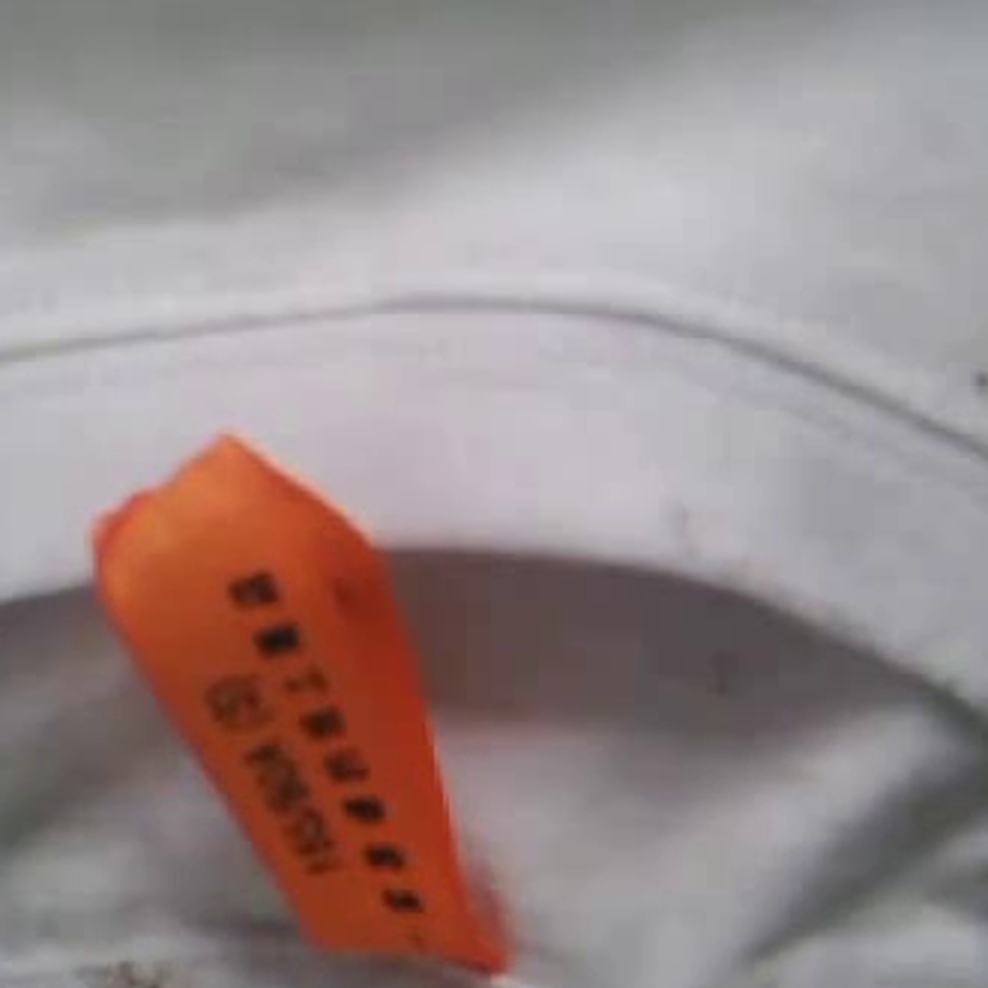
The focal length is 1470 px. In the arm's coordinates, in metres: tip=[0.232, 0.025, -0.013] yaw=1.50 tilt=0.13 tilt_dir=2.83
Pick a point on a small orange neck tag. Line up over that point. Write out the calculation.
Small orange neck tag: at (300, 720)
Spot straight below the gripper: (458, 879)
Error right in the picture ≈ -0.012 m
Error up in the picture ≈ 0.017 m
Picture right, in the arm's axes = (cos(yaw), sin(yaw)) = (cos(1.50), sin(1.50)) = (0.071, 0.997)
Picture up, in the arm's axes = (-sin(yaw), cos(yaw)) = (-0.997, 0.071)
Move = error right × picture right + error up × picture up = -0.012 × (0.071, 0.997) + 0.017 × (-0.997, 0.071) = (-0.018, -0.011) m
New position = tip + move = (0.232, 0.025) + (-0.018, -0.011) = (0.214, 0.014) m
Length of the move = √((-0.018)² + (-0.011)²) = 0.021 m
Lined up before the move (within 0.02 m)? 0.021 ≥ 0.02, so no
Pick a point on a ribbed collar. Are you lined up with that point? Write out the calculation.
Ribbed collar: at (474, 405)
Spot straight below the gripper: (458, 879)
Error right in the picture ≈ 0.000 m
Error up in the picture ≈ 0.039 m
Picture right, in the arm's axes = (cos(yaw), sin(yaw)) = (cos(1.50), sin(1.50)) = (0.071, 0.997)
Picture up, in the arm's axes = (-sin(yaw), cos(yaw)) = (-0.997, 0.071)
Move = error right × picture right + error up × picture up = 0.000 × (0.071, 0.997) + 0.039 × (-0.997, 0.071) = (-0.039, 0.003) m
New position = tip + move = (0.232, 0.025) + (-0.039, 0.003) = (0.193, 0.028) m
Length of the move = √((-0.039)² + 0.003²) = 0.039 m
Lined up (within 0.02 m)? 0.039 ≥ 0.02, so no
